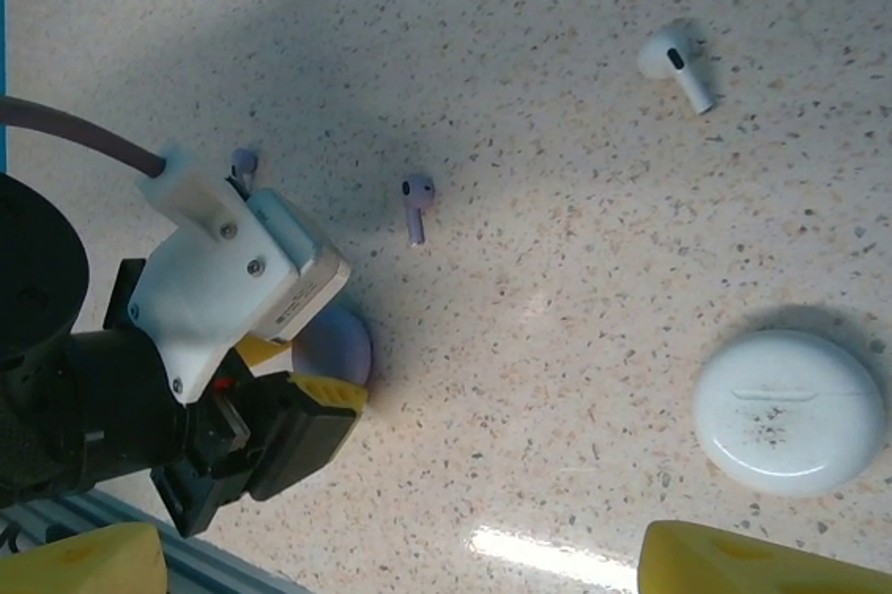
Operator: Distance between end-effector fingertips and the purple earbud seen at (416,189)? No need to be exact.
Robot: Around 21 cm to the purple earbud seen at (416,189).
Operator: How far is it, along the gripper's heading, from the fingertips to the white earbud seen at (665,55)? No need to be exact.
Robot: Still 15 cm.
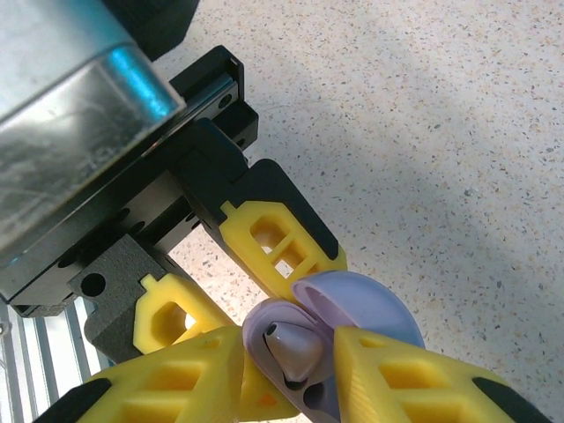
Operator: Distance between end-effector fingertips and the lid seen at (345,299)? No need to be exact.
Robot: Around 2 cm to the lid seen at (345,299).
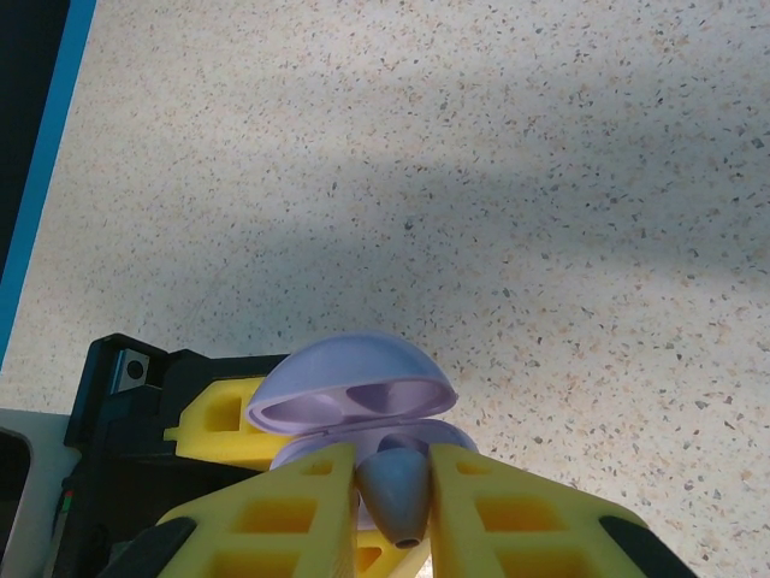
Operator: Distance between end-effector fingertips and the case lid? No need to be exact.
Robot: Around 2 cm to the case lid.
